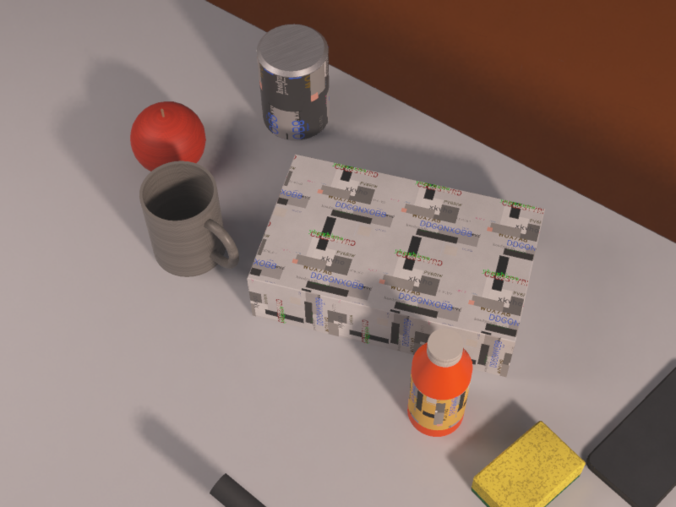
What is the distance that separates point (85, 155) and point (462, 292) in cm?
45.3

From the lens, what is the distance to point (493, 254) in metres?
1.054

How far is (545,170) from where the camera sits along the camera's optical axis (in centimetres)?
226.0

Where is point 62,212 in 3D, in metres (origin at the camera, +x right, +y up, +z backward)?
(-0.289, 0.043, -1.172)

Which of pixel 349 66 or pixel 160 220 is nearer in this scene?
pixel 160 220

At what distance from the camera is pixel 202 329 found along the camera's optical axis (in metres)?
1.093

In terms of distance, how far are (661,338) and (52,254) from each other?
0.613 m

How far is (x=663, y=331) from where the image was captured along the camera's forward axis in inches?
42.81

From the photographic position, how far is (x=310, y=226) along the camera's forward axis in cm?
107.4

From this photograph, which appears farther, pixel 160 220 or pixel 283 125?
pixel 283 125

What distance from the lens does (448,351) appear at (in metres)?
0.930

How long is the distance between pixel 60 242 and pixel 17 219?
0.187 ft

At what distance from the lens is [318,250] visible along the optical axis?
41.68 inches

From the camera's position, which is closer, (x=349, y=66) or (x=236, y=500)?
(x=236, y=500)

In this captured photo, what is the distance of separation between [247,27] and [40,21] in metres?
0.246

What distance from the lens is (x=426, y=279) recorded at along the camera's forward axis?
1.040 meters

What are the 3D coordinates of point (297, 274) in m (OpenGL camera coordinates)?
(-0.038, -0.019, -1.044)
